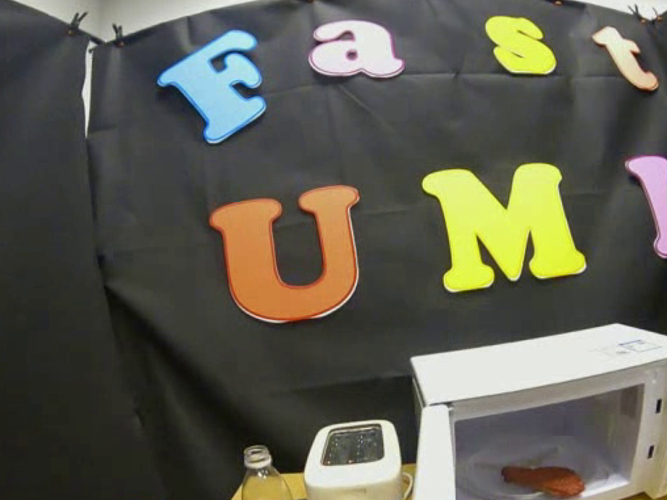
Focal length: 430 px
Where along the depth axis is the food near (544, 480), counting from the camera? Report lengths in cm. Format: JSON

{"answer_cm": 43.8}

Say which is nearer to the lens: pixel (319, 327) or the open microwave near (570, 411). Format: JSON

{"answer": "open microwave near (570, 411)"}

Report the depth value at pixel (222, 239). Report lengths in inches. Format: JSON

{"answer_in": 33.3}

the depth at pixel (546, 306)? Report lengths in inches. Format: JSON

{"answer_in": 32.4}

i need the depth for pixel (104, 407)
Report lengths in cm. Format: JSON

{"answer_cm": 66.9}

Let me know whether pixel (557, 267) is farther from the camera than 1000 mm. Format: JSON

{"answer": false}

